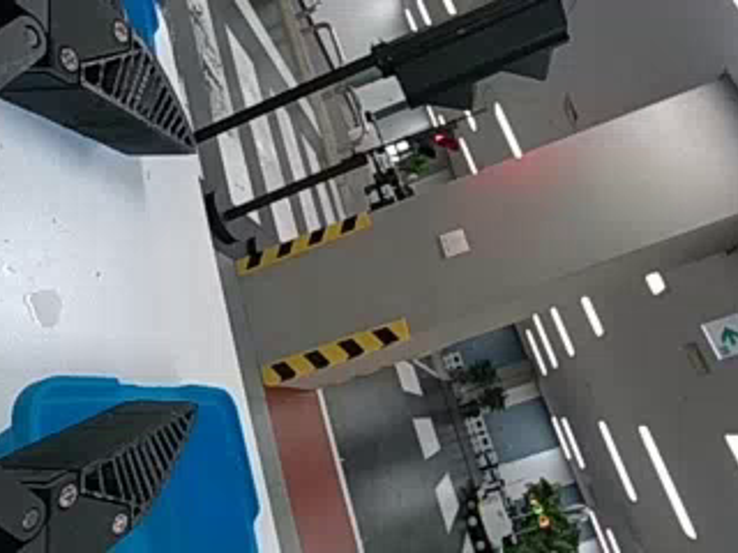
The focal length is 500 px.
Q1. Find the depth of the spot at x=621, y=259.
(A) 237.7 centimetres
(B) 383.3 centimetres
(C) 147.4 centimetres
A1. (A) 237.7 centimetres

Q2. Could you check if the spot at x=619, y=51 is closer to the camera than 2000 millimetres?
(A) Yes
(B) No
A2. (B) No

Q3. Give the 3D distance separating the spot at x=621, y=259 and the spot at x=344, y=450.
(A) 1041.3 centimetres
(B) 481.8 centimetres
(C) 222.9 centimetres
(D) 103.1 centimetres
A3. (C) 222.9 centimetres

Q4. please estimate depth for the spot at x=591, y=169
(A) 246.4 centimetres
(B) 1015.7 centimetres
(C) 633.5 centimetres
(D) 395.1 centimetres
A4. (A) 246.4 centimetres

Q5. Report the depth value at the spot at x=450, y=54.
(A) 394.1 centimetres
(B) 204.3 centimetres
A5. (B) 204.3 centimetres

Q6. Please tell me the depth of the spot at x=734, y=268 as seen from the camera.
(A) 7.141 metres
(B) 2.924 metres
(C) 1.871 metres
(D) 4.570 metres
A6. (B) 2.924 metres

